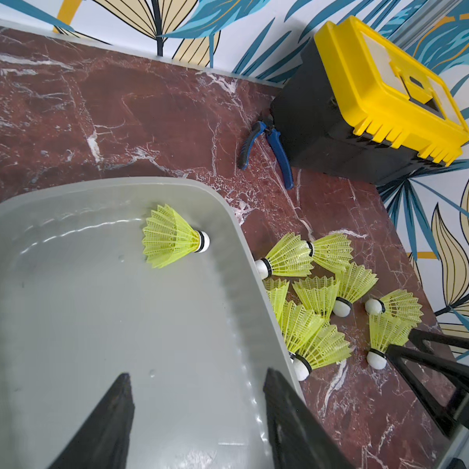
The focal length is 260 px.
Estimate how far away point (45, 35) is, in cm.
35.4
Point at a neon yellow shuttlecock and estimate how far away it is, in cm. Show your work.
Pixel: (172, 240)
Edges: (161, 205), (180, 257)
Size in pixels = √((180 − 161)² + (257 − 205)²) = 55 px
Physical size ≈ 5.9 cm
Distance from the camera = focal length × physical size ÷ size in pixels = 260 × 5.9 ÷ 55 = 27.9 cm
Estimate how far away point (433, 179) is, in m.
0.60
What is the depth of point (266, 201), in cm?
44.4
